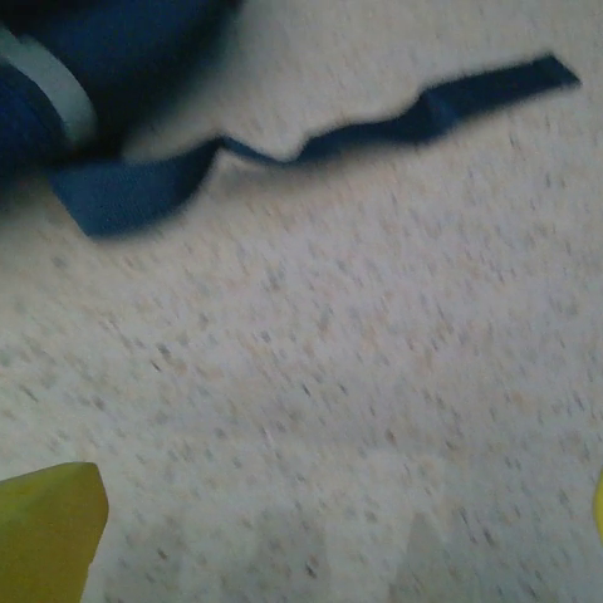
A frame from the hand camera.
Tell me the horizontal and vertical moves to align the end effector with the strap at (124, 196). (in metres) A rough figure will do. 0.08 left / 0.03 up
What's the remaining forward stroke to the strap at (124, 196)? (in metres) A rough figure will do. 0.10
